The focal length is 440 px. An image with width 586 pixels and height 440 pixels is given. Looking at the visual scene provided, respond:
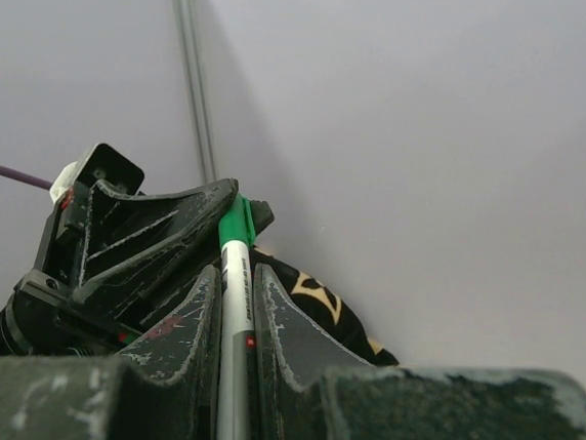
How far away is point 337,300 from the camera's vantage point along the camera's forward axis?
84.2cm

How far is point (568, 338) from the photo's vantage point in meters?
0.694

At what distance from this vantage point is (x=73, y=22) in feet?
2.313

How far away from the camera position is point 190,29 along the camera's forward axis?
2.985 feet

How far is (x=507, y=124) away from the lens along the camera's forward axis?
2.185 feet

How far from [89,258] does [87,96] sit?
642mm

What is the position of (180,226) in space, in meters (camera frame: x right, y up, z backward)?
(-0.049, -0.003, -0.189)

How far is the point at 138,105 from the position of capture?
2.718 ft

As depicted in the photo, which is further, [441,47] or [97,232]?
[441,47]

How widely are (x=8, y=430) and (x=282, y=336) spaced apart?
0.060 meters

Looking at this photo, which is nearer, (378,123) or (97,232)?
(97,232)

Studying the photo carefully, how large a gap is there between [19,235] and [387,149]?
61.3cm

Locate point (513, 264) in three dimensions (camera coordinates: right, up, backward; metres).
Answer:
(0.337, -0.068, -0.709)

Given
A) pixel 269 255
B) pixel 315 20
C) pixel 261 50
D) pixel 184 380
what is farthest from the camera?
pixel 269 255

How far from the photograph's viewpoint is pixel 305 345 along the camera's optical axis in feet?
0.272

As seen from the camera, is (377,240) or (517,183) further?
(377,240)

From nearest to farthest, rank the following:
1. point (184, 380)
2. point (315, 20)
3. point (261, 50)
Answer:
point (184, 380) → point (315, 20) → point (261, 50)

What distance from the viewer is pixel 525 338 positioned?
72.6 cm

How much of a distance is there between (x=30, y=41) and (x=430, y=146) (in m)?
0.654

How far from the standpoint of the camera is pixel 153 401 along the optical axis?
45mm

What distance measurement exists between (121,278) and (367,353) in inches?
28.58

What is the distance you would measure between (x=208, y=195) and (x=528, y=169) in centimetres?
61.0

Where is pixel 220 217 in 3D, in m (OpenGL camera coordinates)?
(-0.031, 0.001, -0.188)
